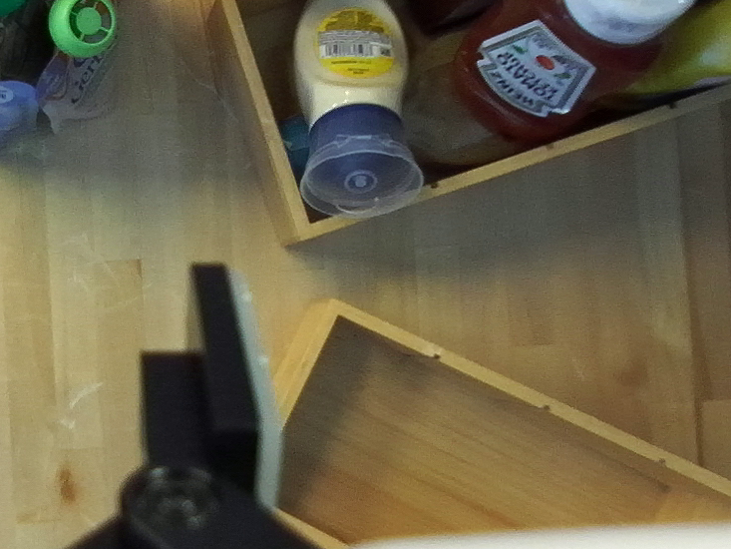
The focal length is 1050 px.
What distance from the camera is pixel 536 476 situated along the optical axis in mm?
676

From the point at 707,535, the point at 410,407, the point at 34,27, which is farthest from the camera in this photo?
the point at 410,407

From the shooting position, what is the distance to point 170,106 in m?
0.633

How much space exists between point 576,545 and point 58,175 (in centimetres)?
57.0

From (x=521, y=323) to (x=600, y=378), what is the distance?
0.196 feet

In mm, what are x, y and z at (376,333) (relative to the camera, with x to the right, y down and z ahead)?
(4, 33, 606)

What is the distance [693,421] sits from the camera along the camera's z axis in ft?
2.331

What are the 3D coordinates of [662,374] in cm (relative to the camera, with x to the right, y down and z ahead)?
(17.6, 6.2, 70.7)

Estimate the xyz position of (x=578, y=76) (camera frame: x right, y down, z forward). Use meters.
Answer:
(0.098, -0.095, 0.545)

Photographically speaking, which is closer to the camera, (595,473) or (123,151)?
(123,151)

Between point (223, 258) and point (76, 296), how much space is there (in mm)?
93

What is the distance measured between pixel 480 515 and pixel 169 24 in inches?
13.90

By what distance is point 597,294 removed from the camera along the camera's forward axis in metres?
0.698

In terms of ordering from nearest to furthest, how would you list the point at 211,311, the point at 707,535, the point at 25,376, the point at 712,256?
the point at 707,535 < the point at 211,311 < the point at 25,376 < the point at 712,256

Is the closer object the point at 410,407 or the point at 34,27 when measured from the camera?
the point at 34,27

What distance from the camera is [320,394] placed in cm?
64.2

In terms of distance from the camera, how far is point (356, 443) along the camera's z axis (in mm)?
647

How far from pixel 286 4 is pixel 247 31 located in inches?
1.08

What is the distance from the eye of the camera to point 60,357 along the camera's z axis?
609mm

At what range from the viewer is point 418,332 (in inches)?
26.29

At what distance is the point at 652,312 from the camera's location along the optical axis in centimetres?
70.6

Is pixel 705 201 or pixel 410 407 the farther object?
pixel 705 201

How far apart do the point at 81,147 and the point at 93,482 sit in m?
0.204
